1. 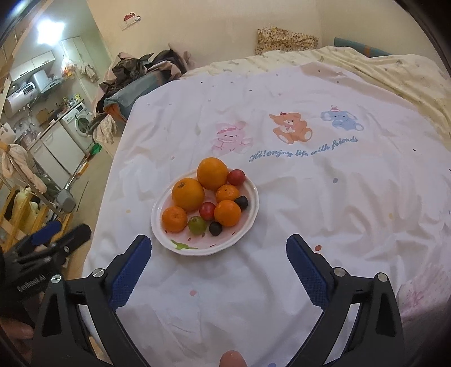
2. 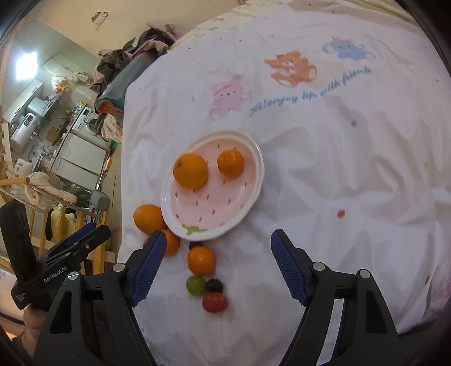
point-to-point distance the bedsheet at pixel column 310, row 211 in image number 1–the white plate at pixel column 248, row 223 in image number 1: 10.3 centimeters
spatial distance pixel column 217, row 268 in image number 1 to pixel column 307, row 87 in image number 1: 66.6 centimeters
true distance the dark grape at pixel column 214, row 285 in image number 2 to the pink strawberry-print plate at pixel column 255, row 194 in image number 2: 13.3 centimeters
